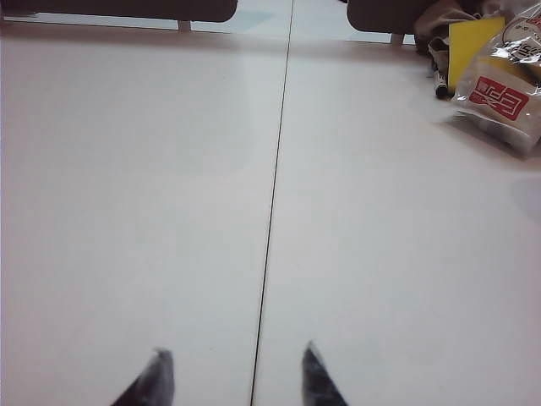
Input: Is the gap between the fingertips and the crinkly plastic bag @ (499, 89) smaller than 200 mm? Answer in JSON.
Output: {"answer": false}
